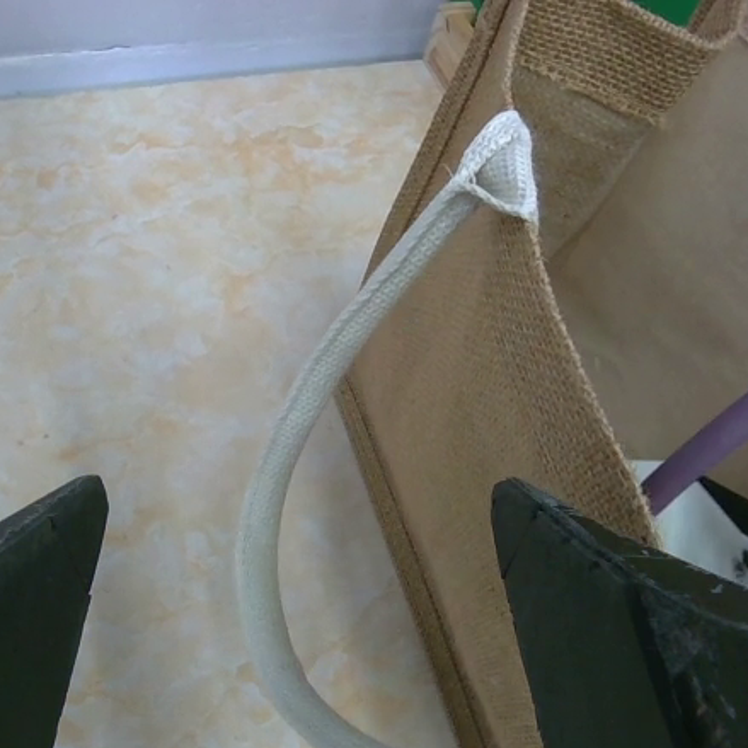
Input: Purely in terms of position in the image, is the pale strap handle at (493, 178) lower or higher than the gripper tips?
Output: higher
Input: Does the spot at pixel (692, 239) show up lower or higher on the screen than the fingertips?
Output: higher
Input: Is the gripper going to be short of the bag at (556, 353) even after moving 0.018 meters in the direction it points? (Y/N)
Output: Y
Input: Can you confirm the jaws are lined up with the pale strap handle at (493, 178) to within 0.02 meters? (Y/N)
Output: N
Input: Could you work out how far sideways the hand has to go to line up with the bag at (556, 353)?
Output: 0.062 meters right
